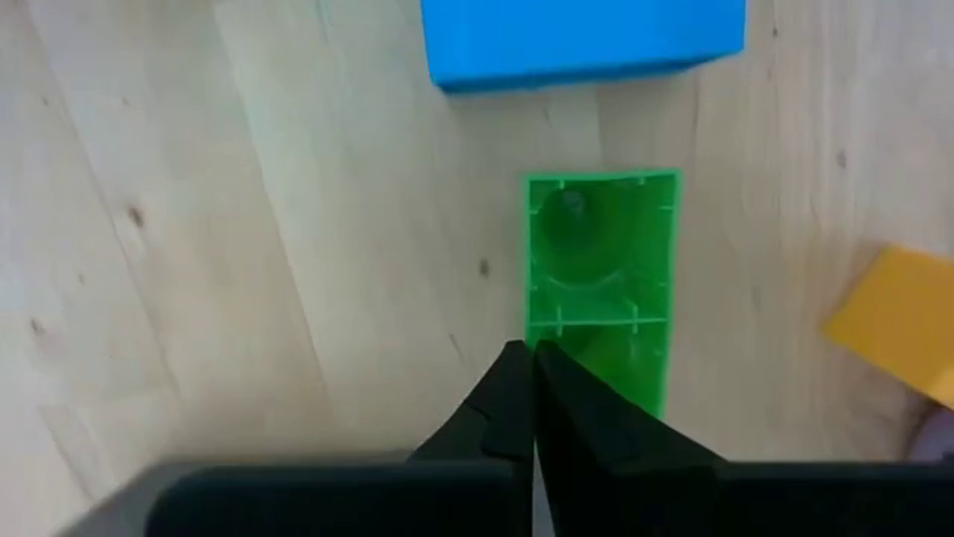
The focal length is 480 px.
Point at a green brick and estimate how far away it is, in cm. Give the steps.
Position in the image: (604, 269)
Endpoints: (527, 292), (673, 293)
Span in pixels = sqrt((673 - 527)^2 + (293 - 292)^2) = 146 px
Physical span ≈ 3.2 cm
Distance = focal length * physical span / span in pixels = 480 * 3.2 / 146 = 10.5 cm
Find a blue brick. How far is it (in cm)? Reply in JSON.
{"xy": [582, 38], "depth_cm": 9.4}
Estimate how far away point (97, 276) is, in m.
0.140
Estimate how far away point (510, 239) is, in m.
0.138
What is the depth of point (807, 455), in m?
0.160
